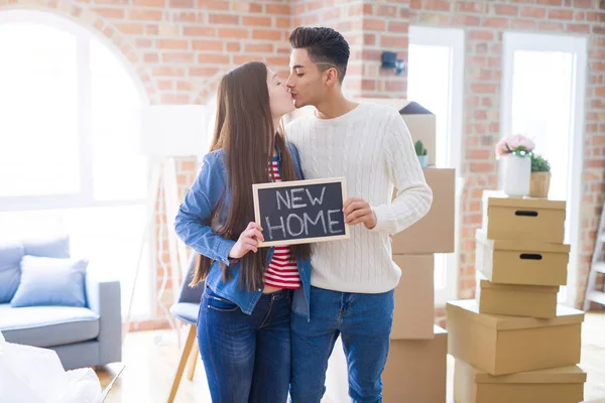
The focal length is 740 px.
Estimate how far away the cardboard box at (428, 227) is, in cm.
324.8
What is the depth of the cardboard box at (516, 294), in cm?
342.8
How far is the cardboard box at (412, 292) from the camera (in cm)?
326.4
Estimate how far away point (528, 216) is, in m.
3.385
